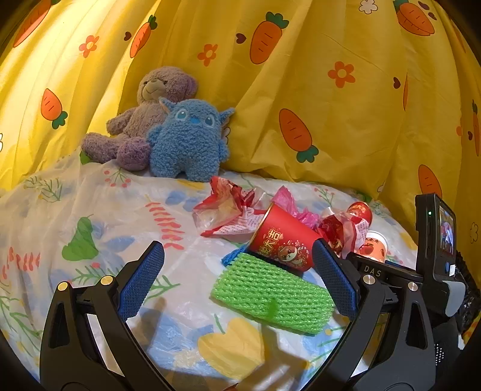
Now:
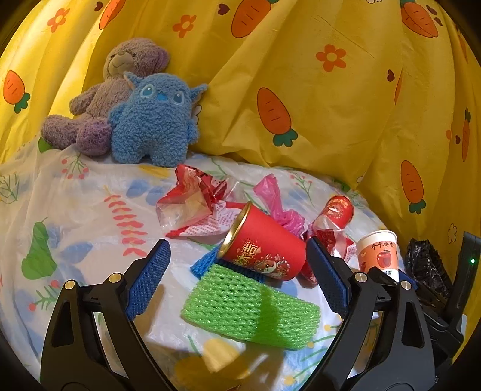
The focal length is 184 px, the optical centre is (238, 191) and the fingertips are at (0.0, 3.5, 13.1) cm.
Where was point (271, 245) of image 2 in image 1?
[291, 234]
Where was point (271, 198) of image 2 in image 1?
[288, 201]
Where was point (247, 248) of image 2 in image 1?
[272, 234]
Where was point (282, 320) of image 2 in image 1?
[300, 301]
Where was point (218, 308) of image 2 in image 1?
[243, 287]
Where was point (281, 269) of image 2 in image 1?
[301, 255]
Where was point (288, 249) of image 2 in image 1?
[306, 239]
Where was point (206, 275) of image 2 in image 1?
[235, 260]
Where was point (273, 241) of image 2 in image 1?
[292, 231]
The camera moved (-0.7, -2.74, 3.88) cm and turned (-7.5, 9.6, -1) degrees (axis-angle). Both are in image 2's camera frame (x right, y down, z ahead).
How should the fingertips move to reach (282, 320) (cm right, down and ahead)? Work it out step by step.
Match in image 1: (300, 301)
Lens distortion: too large to triangulate
Depth ~ 12.9 cm
Right of the camera ~ 3.9 cm
Down from the camera ~ 11.3 cm
From the fingertips = (right, down, depth) - fingertips = (3.9, 11.3, 12.9) - (0.0, 3.5, 13.1) = (3.9, 7.8, -0.2) cm
Would closing now pinch that exact spot? no
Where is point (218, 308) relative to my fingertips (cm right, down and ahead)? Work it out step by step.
Match in image 1: (243, 287)
Lens distortion: too large to triangulate
Depth ~ 13.0 cm
Right of the camera ~ -1.7 cm
Down from the camera ~ 9.8 cm
From the fingertips = (right, down, depth) - fingertips = (-1.7, 9.8, 13.0) - (0.0, 3.5, 13.1) = (-1.7, 6.3, -0.1) cm
Would closing now pinch that exact spot? no
